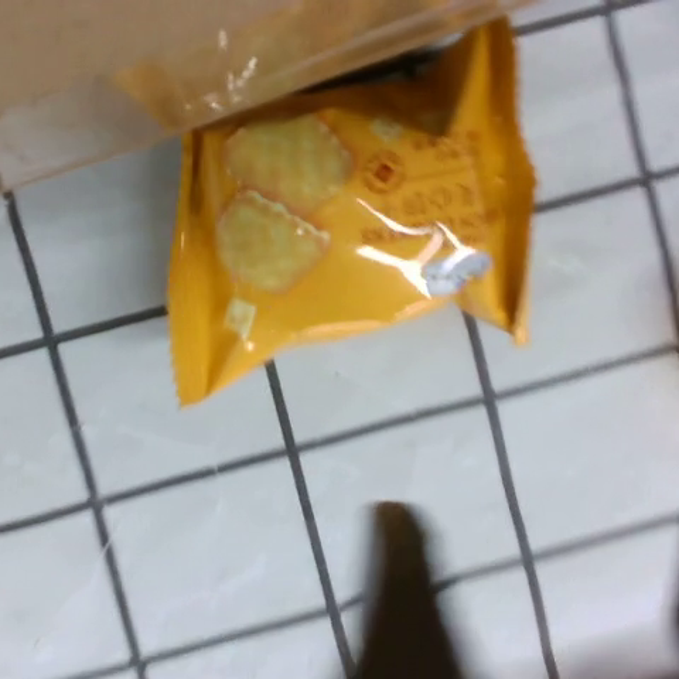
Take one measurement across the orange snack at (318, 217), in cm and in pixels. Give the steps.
True size ≈ 7.8 cm
Endpoints: (174, 245), (532, 176)
Size in pixels = sqrt((532 - 174)^2 + (245 - 176)^2) = 365 px
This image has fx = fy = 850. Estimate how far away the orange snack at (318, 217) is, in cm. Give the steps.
Depth = focal length * true size / size in pixels = 850 * 7.8 / 365 = 18.2 cm
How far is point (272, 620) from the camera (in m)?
0.21
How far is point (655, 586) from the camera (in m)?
0.21
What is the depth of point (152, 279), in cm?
20.2
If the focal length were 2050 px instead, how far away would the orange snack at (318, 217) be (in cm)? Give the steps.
Depth = focal length * true size / size in pixels = 2050 * 7.8 / 365 = 43.8 cm
